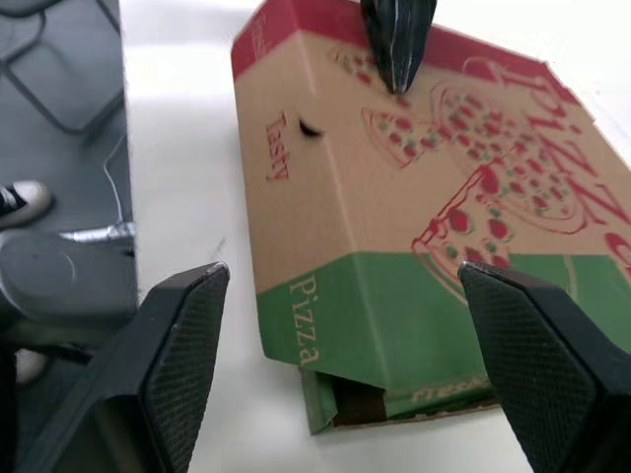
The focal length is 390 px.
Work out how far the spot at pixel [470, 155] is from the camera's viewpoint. about 7.3 in
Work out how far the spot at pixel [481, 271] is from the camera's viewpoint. about 3.9 in
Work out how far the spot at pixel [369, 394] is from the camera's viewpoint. about 5.1 in
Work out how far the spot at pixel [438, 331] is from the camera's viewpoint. about 4.9 in
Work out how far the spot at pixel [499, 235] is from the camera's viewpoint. about 6.3 in
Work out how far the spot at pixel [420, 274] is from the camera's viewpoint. about 5.2 in
